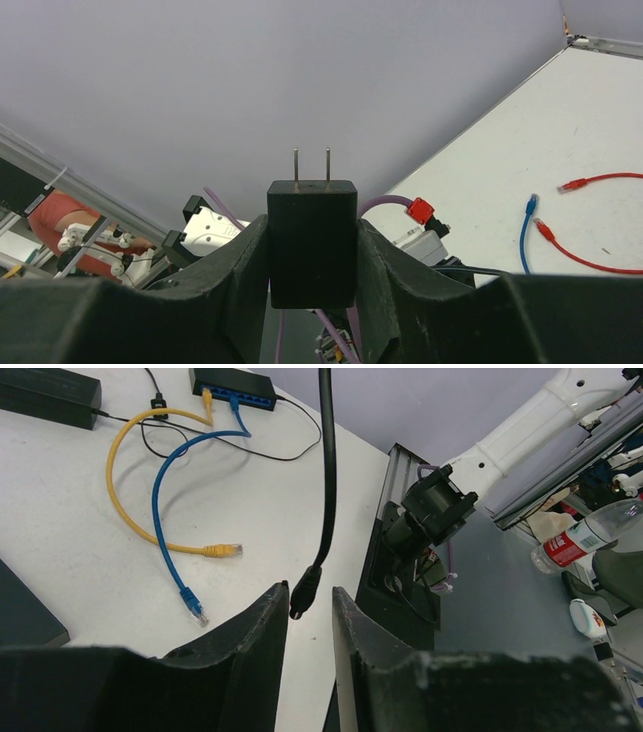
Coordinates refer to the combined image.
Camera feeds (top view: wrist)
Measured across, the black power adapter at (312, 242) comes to 3.5 cm.
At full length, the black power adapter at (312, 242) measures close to 5.3 cm.
